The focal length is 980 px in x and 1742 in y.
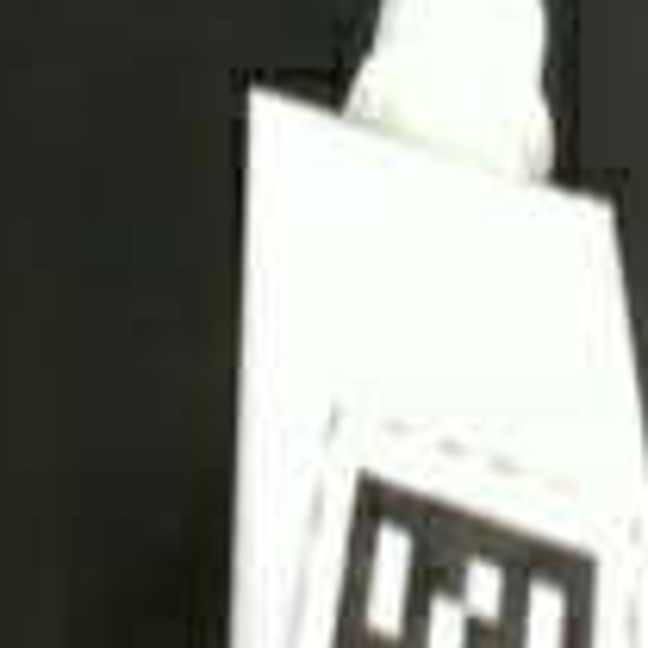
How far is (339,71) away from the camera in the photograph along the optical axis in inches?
5.60

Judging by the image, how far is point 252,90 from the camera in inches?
5.57

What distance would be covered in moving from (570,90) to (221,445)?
5.9cm

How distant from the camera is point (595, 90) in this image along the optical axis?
14.1cm

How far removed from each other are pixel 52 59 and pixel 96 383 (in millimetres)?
33

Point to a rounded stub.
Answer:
(464, 21)

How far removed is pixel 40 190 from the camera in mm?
136

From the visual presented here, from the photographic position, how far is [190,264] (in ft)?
0.431

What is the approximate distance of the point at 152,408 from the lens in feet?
0.408

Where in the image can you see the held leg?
(457, 445)

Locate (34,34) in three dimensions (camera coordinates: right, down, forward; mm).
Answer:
(-42, -24, 145)

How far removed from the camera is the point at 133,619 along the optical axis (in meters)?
0.115

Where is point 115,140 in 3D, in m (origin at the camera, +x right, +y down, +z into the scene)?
(-0.029, -0.014, 0.139)

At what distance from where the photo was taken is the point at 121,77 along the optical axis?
14.2 cm
